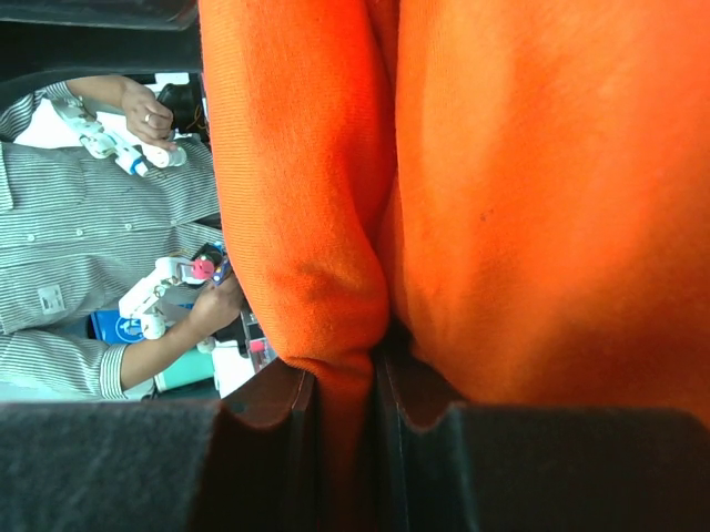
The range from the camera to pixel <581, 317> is 77 mm.
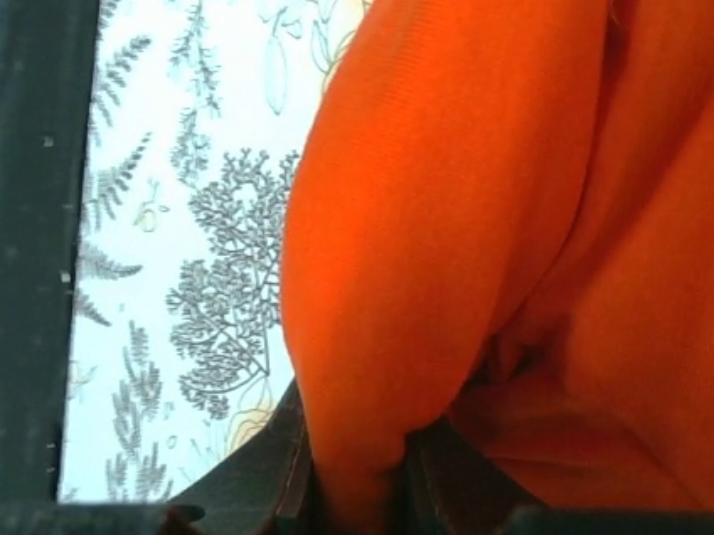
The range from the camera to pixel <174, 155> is 206 mm.
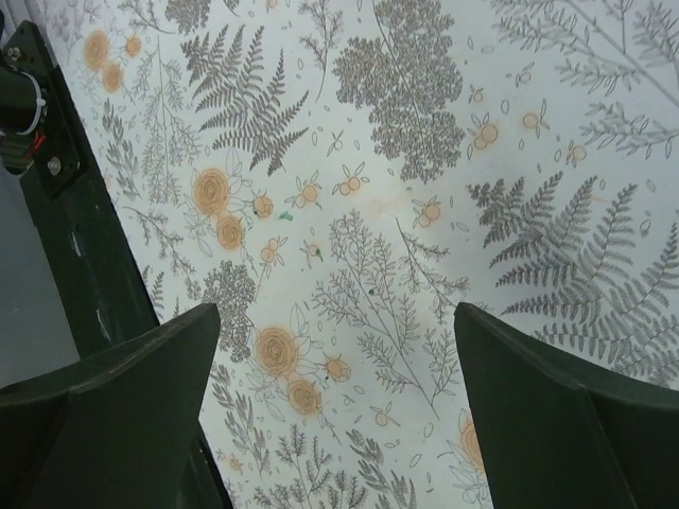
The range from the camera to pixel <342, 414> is 310 mm.
